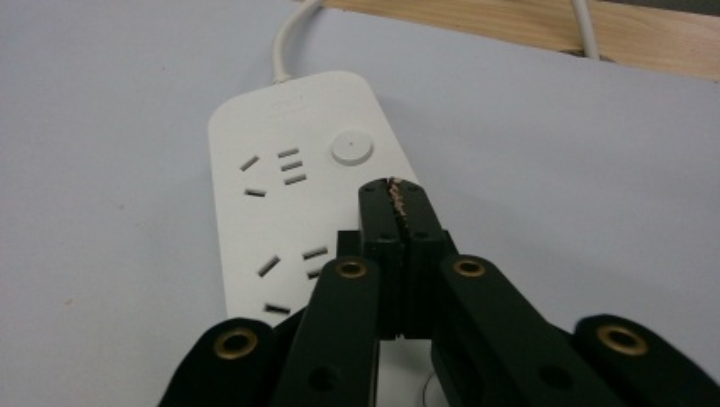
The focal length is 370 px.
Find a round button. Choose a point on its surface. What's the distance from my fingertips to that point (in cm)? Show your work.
Where the fingertips would meet: at (388, 224), depth: about 11.2 cm
Round button: at (354, 141), depth: about 13.0 cm
Ahead = object depth - fingertip depth = 13.0 - 11.2 = 1.8 cm
Right of the fingertips: about -1.1 cm
Down from the fingertips: about -2.8 cm
Total distance = sqrt(ahead^2 + right^2 + down^2) = sqrt(1.8^2 + (-1.1)^2 + (-2.8)^2) = 3.5 cm
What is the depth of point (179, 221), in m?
0.158
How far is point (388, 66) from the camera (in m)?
0.206
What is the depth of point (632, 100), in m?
0.177
